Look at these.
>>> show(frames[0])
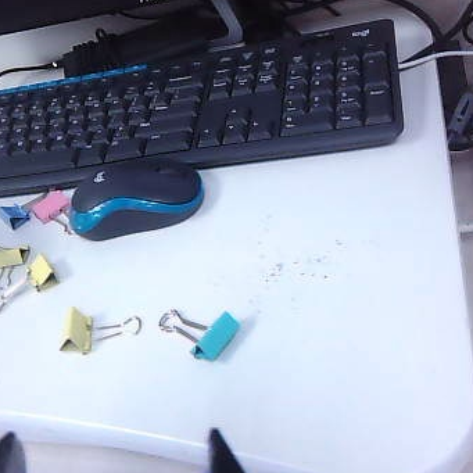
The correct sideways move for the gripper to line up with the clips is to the left.
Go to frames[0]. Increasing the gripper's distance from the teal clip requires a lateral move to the left.
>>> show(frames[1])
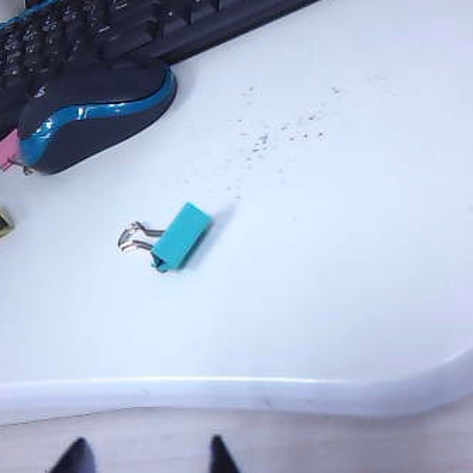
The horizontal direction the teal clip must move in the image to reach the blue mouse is left.
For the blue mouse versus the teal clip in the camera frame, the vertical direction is up.
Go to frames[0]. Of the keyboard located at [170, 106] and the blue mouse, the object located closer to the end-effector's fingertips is the blue mouse.
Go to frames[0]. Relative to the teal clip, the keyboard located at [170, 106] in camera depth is farther.
